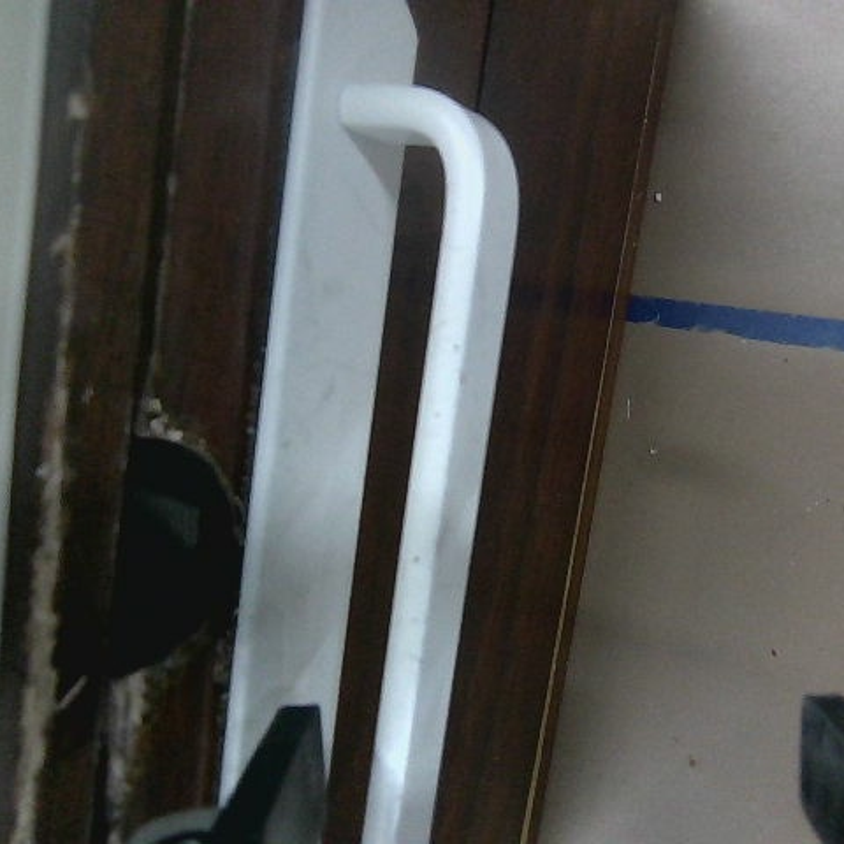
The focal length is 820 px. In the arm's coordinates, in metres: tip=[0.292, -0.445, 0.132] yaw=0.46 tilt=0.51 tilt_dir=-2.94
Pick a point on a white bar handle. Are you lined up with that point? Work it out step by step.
White bar handle: pixel (438, 438)
Spot straight below the gripper: (720, 599)
Error right in the picture ~ -0.006 m
Error up in the picture ~ 0.055 m
Picture right, in the arm's axes = (cos(yaw), sin(yaw)) = (cos(0.46), sin(0.46)) = (0.896, 0.444)
Picture up, in the arm's axes = (-sin(yaw), cos(yaw)) = (-0.444, 0.896)
Move = error right * picture right + error up * picture up = -0.006 * (0.896, 0.444) + 0.055 * (-0.444, 0.896) = (-0.030, 0.047) m
Goal = tip + move = (0.292, -0.445) + (-0.030, 0.047) = (0.262, -0.398) m
Length of the move = sqrt((-0.030)**2 + 0.047**2) = 0.056 m
Lined up (within 0.02 m)? 0.056 >= 0.02, so no
